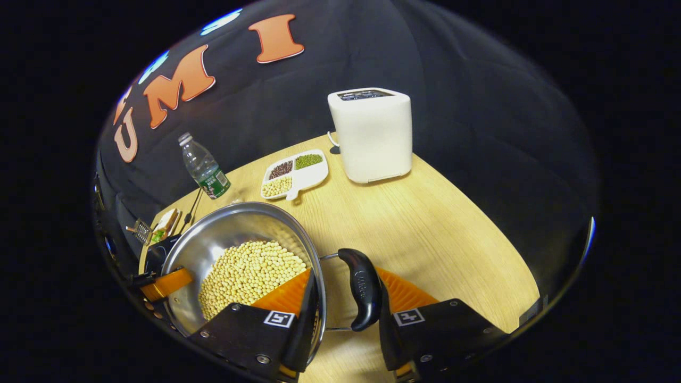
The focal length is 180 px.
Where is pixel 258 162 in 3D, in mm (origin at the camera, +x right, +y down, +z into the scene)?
(-256, -117, 474)

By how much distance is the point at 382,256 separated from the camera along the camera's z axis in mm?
190

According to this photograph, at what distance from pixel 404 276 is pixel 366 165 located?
18.5 centimetres

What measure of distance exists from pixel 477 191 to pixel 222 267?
800mm

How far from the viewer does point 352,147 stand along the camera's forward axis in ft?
0.78

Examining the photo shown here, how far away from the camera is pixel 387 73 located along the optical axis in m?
0.46

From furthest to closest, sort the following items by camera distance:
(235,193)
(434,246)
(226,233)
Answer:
(235,193) → (226,233) → (434,246)

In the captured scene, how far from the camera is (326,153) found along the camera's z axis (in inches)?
16.25

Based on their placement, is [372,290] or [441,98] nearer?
[372,290]

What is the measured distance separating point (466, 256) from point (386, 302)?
0.15 m

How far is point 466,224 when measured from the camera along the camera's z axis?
18.7 centimetres

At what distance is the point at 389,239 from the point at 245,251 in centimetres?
20.2

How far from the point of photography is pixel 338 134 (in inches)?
9.49

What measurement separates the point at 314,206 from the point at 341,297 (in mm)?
170

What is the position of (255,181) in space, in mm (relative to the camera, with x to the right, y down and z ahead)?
(-217, -42, 393)

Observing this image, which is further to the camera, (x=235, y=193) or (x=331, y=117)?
(x=331, y=117)

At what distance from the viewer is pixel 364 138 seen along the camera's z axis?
0.735 ft

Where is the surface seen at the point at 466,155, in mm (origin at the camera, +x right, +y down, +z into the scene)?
(472, -173, 493)

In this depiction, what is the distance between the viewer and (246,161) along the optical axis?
0.56m

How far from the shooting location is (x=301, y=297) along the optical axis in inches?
3.53

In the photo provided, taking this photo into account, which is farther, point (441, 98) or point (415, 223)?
point (441, 98)

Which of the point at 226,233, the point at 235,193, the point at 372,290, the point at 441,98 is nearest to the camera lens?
the point at 372,290

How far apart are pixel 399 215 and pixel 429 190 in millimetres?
77
